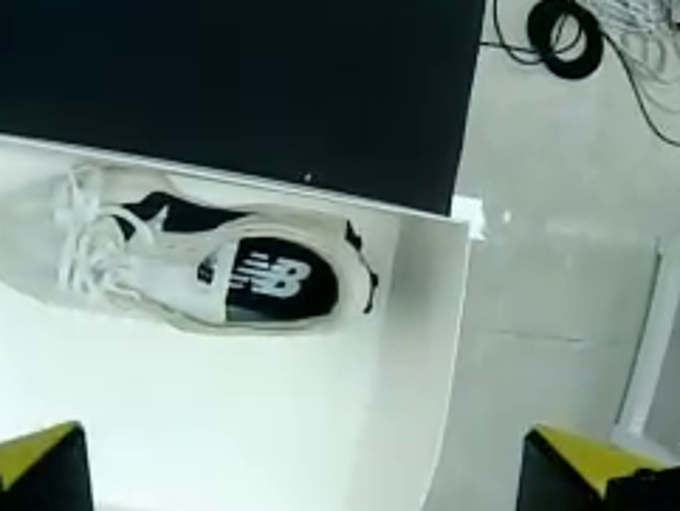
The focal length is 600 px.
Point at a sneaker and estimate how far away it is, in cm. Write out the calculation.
Position in the image: (105, 238)
Endpoints: (164, 320), (188, 198)
Apparent size = sqrt((188 - 164)^2 + (320 - 198)^2) = 124 px
True size: about 8.4 cm
Depth = focal length * true size / apparent size = 600 * 8.4 / 124 = 40.6 cm
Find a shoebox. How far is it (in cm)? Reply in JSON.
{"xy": [263, 464], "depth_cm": 48.1}
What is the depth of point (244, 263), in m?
0.415
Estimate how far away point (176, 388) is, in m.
0.469
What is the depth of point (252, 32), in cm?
45.8
